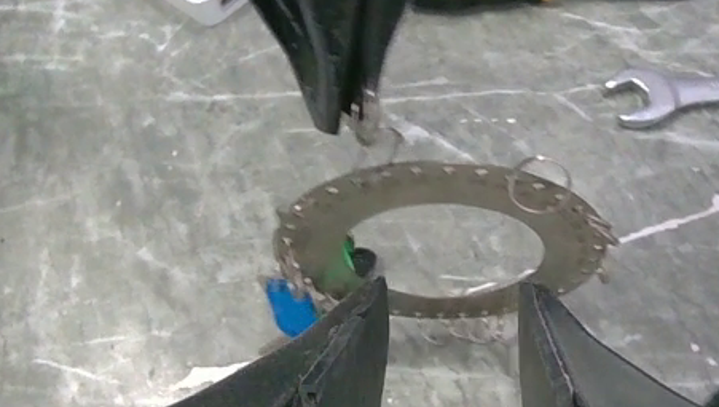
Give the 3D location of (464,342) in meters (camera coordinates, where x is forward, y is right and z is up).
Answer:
(0.357, 0.055, -0.072)

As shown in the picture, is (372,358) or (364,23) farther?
(364,23)

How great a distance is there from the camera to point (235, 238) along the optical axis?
1.363 ft

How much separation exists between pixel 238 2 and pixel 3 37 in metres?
0.168

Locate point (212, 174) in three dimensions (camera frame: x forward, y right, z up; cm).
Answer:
(44.3, -8.7, 1.7)

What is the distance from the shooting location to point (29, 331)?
408 millimetres

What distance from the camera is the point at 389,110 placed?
0.444m

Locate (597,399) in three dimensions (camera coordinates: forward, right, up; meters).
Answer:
(0.078, 0.028, -0.023)

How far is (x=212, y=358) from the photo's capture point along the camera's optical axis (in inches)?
14.95

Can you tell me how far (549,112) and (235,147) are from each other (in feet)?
0.648

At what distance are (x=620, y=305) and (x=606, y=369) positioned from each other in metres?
0.284

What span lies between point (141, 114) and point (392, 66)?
165 mm

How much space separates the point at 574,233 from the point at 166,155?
0.290 m

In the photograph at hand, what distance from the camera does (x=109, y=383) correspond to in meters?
0.383

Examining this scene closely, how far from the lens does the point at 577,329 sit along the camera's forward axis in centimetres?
10.7

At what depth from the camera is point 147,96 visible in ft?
1.591

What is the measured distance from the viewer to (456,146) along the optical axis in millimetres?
422

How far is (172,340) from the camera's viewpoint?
389mm

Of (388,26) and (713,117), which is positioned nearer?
(388,26)

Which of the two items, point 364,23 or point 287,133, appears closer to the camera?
point 364,23

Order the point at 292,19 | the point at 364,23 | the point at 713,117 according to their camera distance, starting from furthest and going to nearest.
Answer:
the point at 713,117 > the point at 292,19 > the point at 364,23

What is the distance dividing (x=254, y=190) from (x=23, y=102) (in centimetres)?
18.3

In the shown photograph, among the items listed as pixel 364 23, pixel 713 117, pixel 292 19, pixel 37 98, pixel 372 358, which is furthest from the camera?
pixel 37 98
